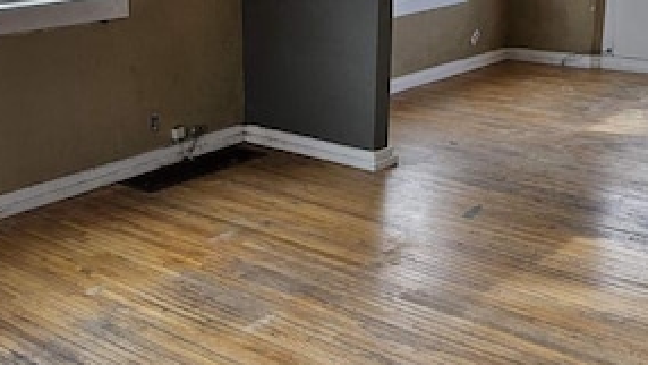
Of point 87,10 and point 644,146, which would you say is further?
point 644,146

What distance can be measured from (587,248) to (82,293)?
1.98 meters

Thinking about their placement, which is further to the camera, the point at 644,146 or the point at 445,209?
the point at 644,146

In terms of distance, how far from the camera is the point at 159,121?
4.67 metres

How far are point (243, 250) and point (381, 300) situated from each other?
685 millimetres

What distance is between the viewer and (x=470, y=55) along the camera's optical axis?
7.06m

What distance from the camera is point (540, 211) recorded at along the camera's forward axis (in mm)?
4134

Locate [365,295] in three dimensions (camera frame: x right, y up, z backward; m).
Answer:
(0.15, -0.40, -3.31)

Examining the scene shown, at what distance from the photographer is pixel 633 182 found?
178 inches

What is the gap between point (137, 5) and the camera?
4386 millimetres

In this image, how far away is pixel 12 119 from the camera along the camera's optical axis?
13.1ft

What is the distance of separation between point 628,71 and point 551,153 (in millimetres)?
2439

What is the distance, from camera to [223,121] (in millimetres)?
5066

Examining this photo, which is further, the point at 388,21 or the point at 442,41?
the point at 442,41

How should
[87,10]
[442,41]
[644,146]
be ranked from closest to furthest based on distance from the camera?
[87,10]
[644,146]
[442,41]

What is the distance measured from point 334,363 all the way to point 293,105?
7.55 feet

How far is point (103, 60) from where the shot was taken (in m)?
4.29

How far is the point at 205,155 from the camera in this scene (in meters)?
4.92

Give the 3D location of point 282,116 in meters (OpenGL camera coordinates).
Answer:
(-0.23, 0.36, -5.01)

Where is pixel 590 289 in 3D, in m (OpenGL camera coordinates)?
(0.96, -0.38, -3.38)

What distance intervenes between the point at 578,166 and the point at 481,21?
103 inches

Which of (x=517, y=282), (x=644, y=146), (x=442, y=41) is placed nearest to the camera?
(x=517, y=282)

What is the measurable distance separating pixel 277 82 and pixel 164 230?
4.54 feet
